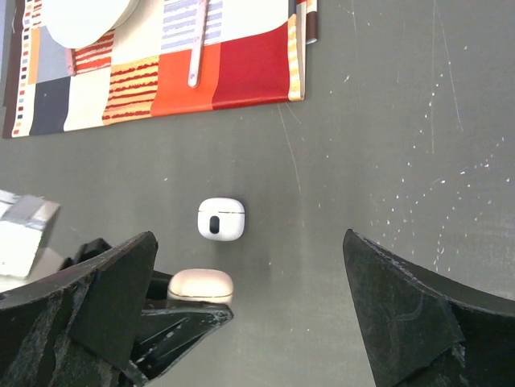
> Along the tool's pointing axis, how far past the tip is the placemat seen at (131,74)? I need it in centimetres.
32.2 cm
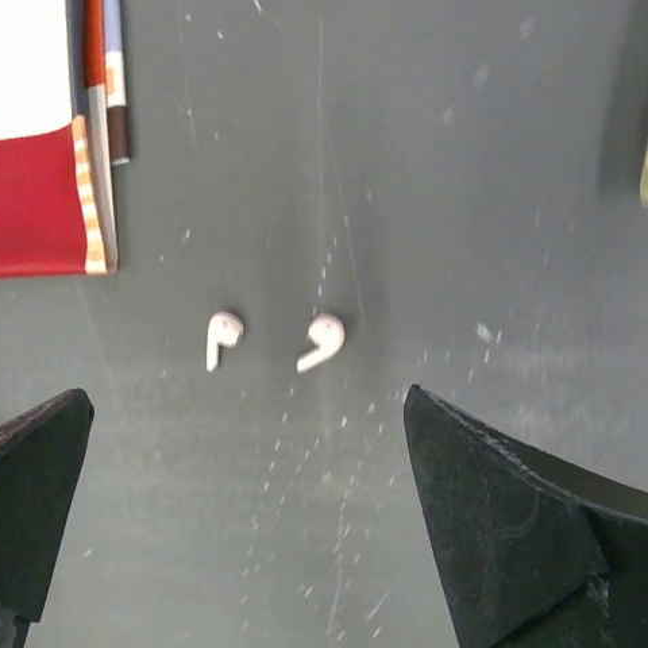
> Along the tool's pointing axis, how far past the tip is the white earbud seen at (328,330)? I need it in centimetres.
8.7 cm
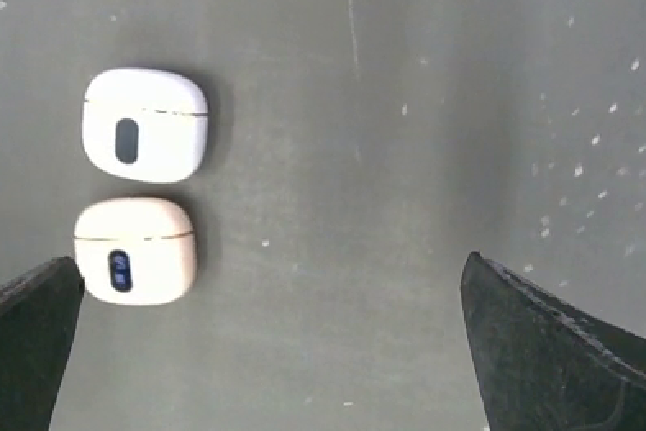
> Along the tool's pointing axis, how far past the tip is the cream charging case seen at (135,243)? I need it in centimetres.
6.9 cm
